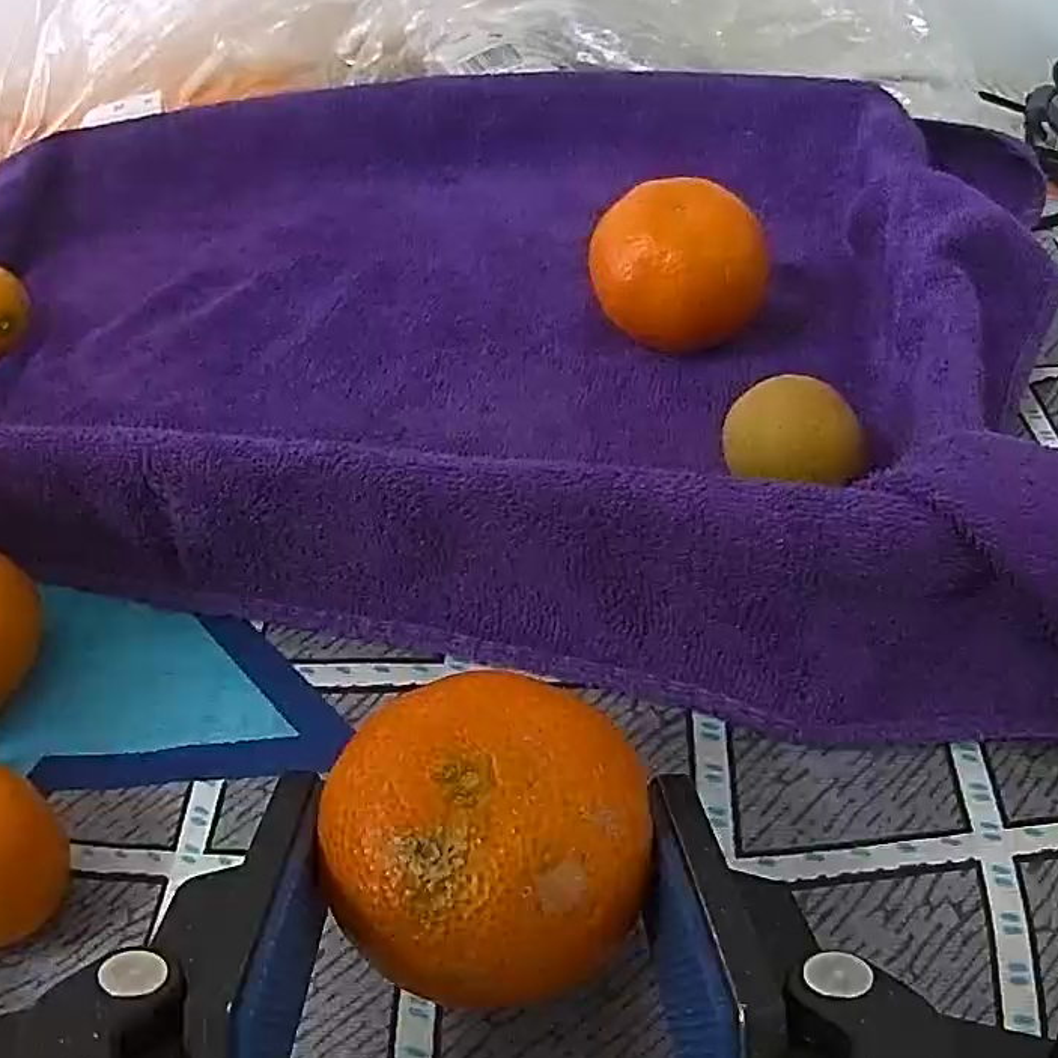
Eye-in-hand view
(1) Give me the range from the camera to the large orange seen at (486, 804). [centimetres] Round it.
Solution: 9 cm
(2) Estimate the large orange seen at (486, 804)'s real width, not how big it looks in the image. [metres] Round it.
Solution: 0.04 m
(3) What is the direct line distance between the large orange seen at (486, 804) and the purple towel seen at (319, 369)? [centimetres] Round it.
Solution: 16 cm
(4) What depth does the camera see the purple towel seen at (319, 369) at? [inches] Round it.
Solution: 9 in
